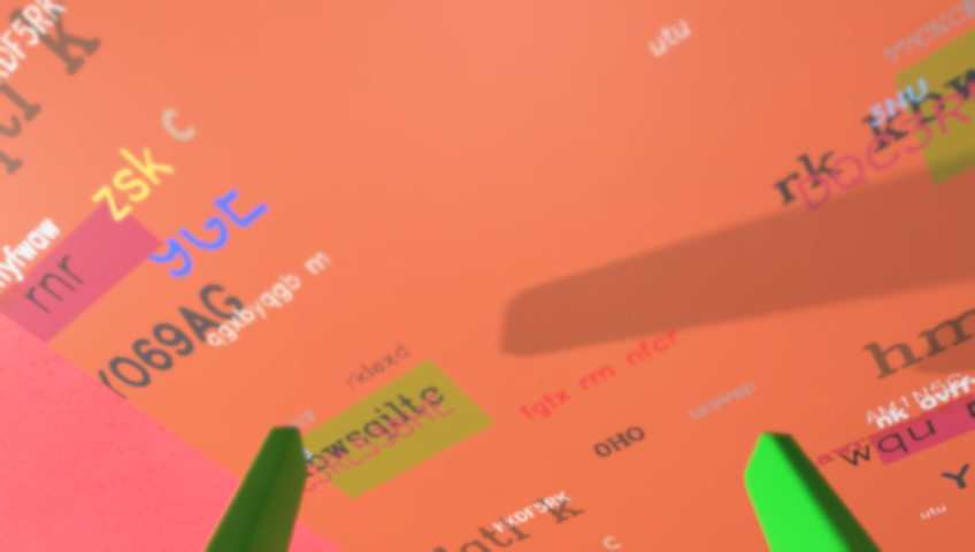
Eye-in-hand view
Q: Give me the side offset to the book, measured from the fingertips. Answer in cm. Count right as positive.
A: -0.2
Q: Should you shift left or right to be lined up with pixel (929, 247)?
A: right
Q: Under 13 cm from my fingertips to pixel (837, 246)? Yes or no?
A: yes
Q: Pixel (406, 301) closer than 5 cm to the fingertips? Yes or no?
A: yes
Q: Along the approach direction, how far is the book past the fingertips? Answer in cm.
A: 1.7
Q: Is pixel (929, 247) still farther away than 3.3 cm along the line the tool tip is pointing? Yes or no?
A: no
